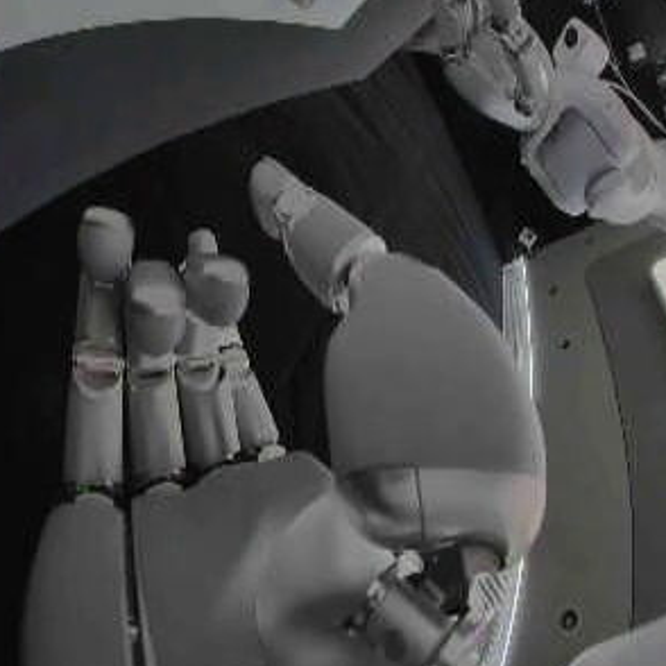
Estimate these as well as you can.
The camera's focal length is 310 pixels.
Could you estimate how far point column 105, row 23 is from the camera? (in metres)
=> 0.090m
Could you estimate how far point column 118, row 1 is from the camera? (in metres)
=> 0.086m
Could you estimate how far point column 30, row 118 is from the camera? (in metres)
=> 0.098m
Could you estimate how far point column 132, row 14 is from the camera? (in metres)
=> 0.100m
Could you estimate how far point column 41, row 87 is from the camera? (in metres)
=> 0.090m
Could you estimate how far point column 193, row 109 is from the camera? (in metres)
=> 0.251m
